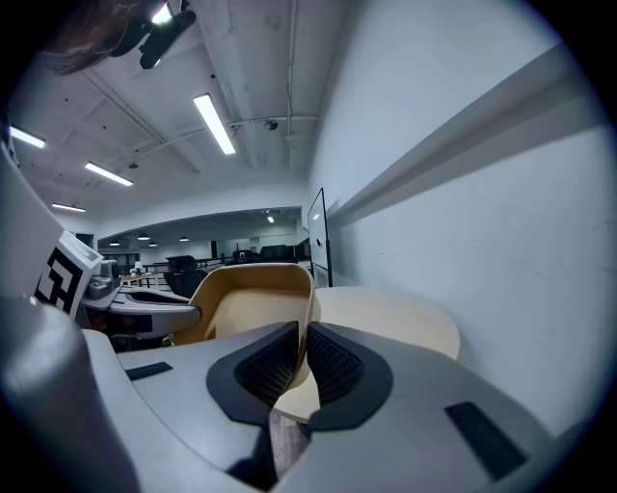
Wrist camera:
1. what depth is the spot at pixel (223,210) at
3.07 m
2. Can you measure the spot at pixel (284,120) to the spot at pixel (267,180)?
1.55 m
3. In this picture, how far from the camera is the spot at pixel (284,120)?
1.91 m
4. what depth is the spot at pixel (227,179) at
3.10 m
